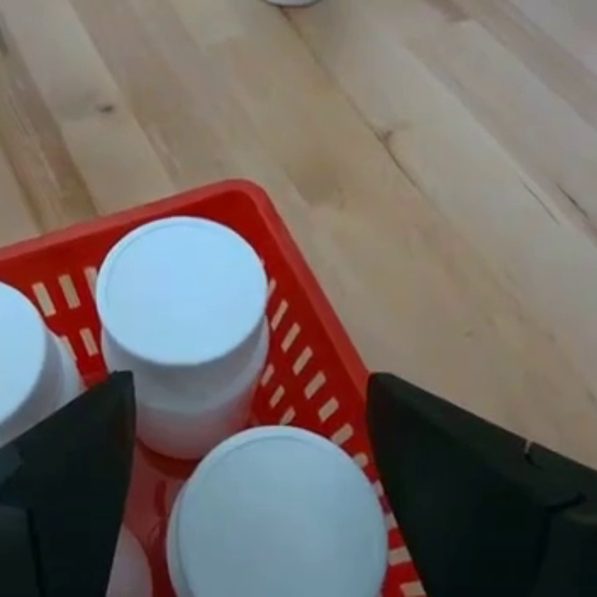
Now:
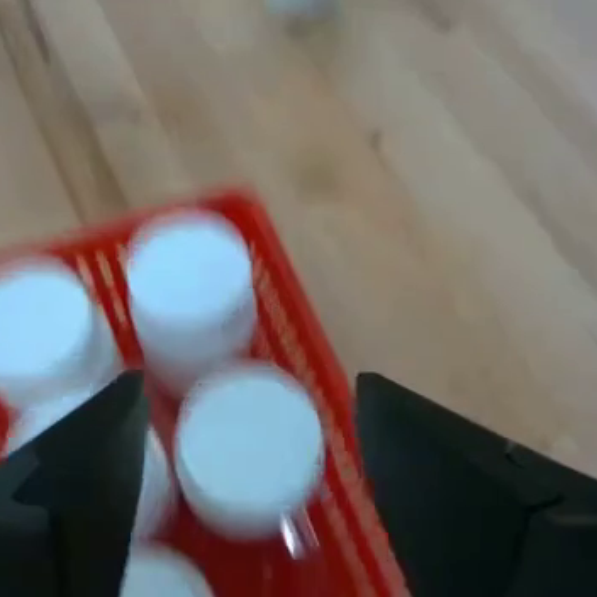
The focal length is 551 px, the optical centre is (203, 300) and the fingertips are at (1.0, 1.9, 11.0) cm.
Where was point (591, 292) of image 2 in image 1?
out of view
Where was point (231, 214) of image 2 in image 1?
[232, 215]
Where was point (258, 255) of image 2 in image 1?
[266, 266]
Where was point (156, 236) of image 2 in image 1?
[135, 242]
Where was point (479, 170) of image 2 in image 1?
[506, 169]
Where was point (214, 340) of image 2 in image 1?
[215, 384]
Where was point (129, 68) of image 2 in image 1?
[101, 59]
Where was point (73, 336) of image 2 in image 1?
[27, 384]
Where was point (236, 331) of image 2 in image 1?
[242, 369]
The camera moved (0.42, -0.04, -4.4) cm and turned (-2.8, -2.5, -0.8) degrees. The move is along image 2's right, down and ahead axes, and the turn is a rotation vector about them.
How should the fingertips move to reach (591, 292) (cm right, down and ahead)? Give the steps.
In image 1: out of view, so can't triangulate
Depth: about 23.1 cm
Right of the camera: about 16.5 cm
Down from the camera: about -0.3 cm
Offset = (right, down, depth) - fingertips = (16.5, -0.3, 23.1) - (1.0, 1.9, 11.0) = (15.5, -2.2, 12.1) cm
Would closing now pinch that exact spot? no
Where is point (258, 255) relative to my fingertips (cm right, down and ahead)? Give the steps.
In image 1: (266, 266)
Lens distortion: small
With the camera's turn undone = (266, 266) rotated by (2.8, 2.5, 0.8) degrees = (291, 240)
Parallax in x = 291 - 258 = 33 px
Pixels from centre = 291 - 203 = 88 px
Depth = (focal length * move right - pixels from centre * move ahead) / parallax = (551 * 0.42 - 88 * (-4.4)) / 33 = (231.42 - (-387.2)) / 33 = 618.62 / 33 = 18.7 cm
Right of the camera = (x - centre x) * depth / focal length = (258 - 203) * 18.7 / 551 = 1.9 cm
Down from the camera = (y - centre y) * depth / focal length = (255 - 300) * 18.7 / 551 = -1.5 cm
Offset = (right, down, depth) - fingertips = (1.9, -1.5, 18.7) - (1.0, 1.9, 11.0) = (0.9, -3.4, 7.7) cm
Would closing now pinch that exact spot? no
